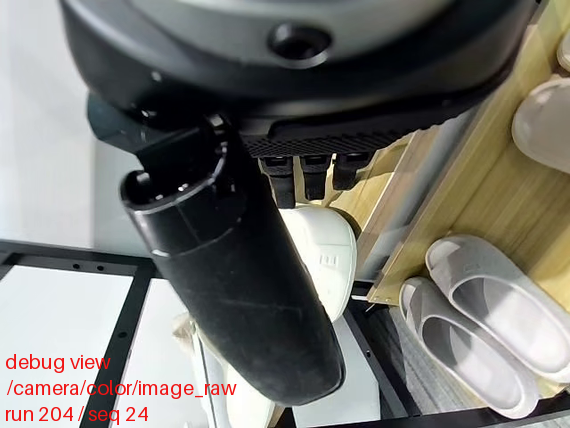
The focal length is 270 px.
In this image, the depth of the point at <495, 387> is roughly 34.5 cm.
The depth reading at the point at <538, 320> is 32.0 cm.
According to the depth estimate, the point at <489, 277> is 35.0 cm from the camera.
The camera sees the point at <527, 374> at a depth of 32.4 cm.
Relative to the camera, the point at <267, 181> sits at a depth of 6.7 cm.
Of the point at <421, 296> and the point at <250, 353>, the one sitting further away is the point at <421, 296>.
